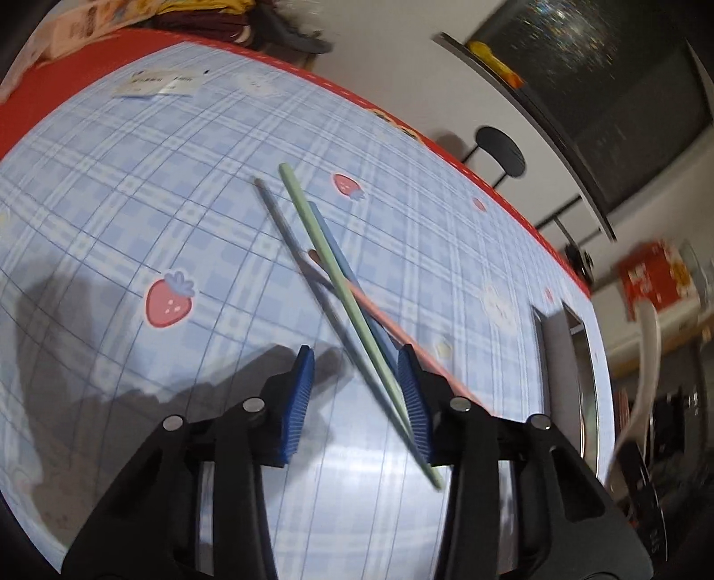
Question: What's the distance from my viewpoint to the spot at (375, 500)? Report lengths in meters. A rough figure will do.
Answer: 0.11 meters

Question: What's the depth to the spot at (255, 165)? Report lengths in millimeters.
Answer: 176 millimeters

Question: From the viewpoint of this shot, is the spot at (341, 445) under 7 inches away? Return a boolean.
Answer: true

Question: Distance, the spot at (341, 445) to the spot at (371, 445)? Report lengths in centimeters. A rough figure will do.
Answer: 2 centimeters

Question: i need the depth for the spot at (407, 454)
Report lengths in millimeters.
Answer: 136 millimeters

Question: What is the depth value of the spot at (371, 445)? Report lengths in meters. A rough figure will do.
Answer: 0.13 meters

